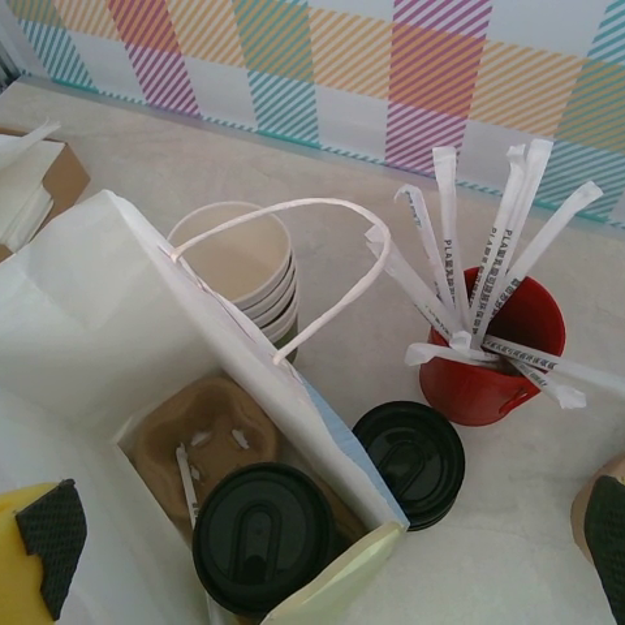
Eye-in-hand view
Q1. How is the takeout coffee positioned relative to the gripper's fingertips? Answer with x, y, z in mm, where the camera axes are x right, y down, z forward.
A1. [-37, 97, 213]

